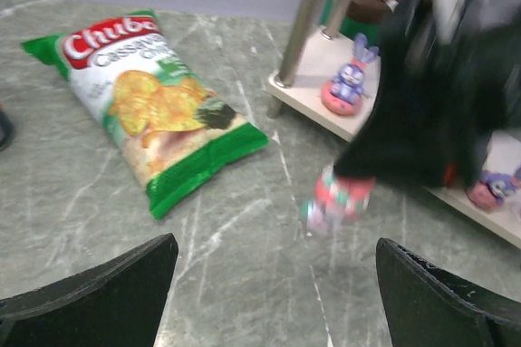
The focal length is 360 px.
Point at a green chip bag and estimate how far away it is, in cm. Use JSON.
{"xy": [176, 132], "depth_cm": 40.9}
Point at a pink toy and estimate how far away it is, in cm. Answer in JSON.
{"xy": [341, 93], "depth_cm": 48.7}
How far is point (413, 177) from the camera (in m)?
0.22
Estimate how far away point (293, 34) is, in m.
0.44
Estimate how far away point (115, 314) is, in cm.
9.8
